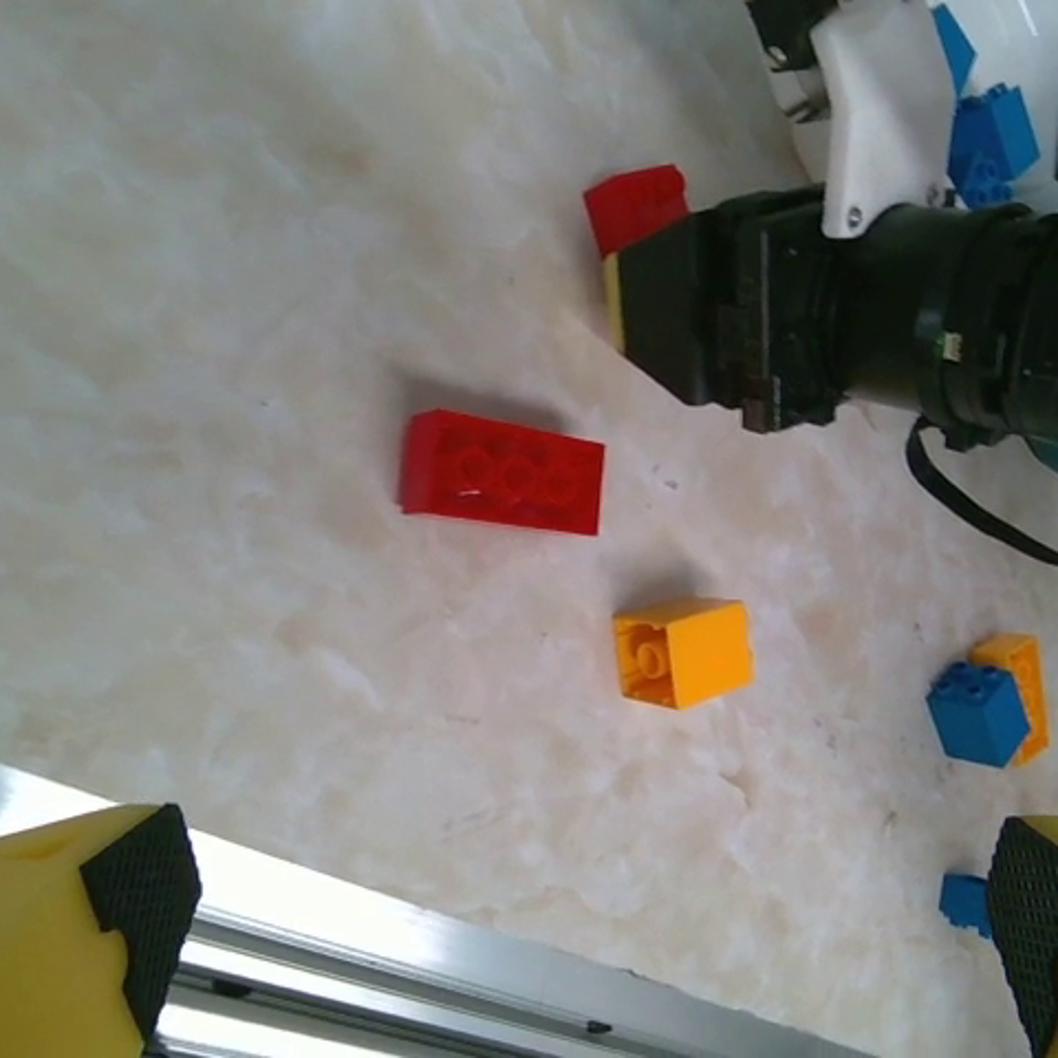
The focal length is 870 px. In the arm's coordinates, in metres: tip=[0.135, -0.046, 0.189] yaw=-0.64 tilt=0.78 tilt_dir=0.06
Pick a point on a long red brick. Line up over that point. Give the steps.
Long red brick: at (501, 470)
Spot straight below the gripper: (196, 664)
Offset right in the image ≈ 0.083 m
Offset up in the image ≈ 0.057 m
Image right, in the arm's axes = (cos(yaw), sin(yaw)) = (cos(-0.64), sin(-0.64)) = (0.802, -0.597)
Image up, in the arm's axes = (-sin(yaw), cos(yaw)) = (0.597, 0.802)
Move = offset right × image right + offset up × image up = 0.083 × (0.802, -0.597) + 0.057 × (0.597, 0.802) = (0.101, -0.004) m
Target = tip + move = (0.135, -0.046) + (0.101, -0.004) = (0.236, -0.050) m
Length of the move = √(0.101² + (-0.004)²) = 0.101 m
Already lined up (within 0.02 m)? 0.101 ≥ 0.02, so no
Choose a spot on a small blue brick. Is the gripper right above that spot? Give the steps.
Small blue brick: at (966, 898)
Spot straight below the gripper: (196, 664)
Offset right in the image ≈ 0.363 m
Offset up in the image ≈ -0.145 m
Image right, in the arm's axes = (cos(yaw), sin(yaw)) = (cos(-0.64), sin(-0.64)) = (0.802, -0.597)
Image up, in the arm's axes = (-sin(yaw), cos(yaw)) = (0.597, 0.802)
Move = offset right × image right + offset up × image up = 0.363 × (0.802, -0.597) + (-0.145) × (0.597, 0.802) = (0.205, -0.333) m
Target = tip + move = (0.135, -0.046) + (0.205, -0.333) = (0.340, -0.379) m
Length of the move = √(0.205² + (-0.333)²) = 0.391 m
Lined up (within 0.02 m)? 0.391 ≥ 0.02, so no
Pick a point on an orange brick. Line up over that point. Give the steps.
Orange brick: at (682, 653)
Spot straight below the gripper: (196, 664)
Offset right in the image ≈ 0.151 m
Offset up in the image ≈ -0.004 m
Image right, in the arm's axes = (cos(yaw), sin(yaw)) = (cos(-0.64), sin(-0.64)) = (0.802, -0.597)
Image up, in the arm's axes = (-sin(yaw), cos(yaw)) = (0.597, 0.802)
Move = offset right × image right + offset up × image up = 0.151 × (0.802, -0.597) + (-0.004) × (0.597, 0.802) = (0.119, -0.093) m
Target = tip + move = (0.135, -0.046) + (0.119, -0.093) = (0.254, -0.139) m
Length of the move = √(0.119² + (-0.093)²) = 0.151 m
Already lined up (within 0.02 m)? 0.151 ≥ 0.02, so no
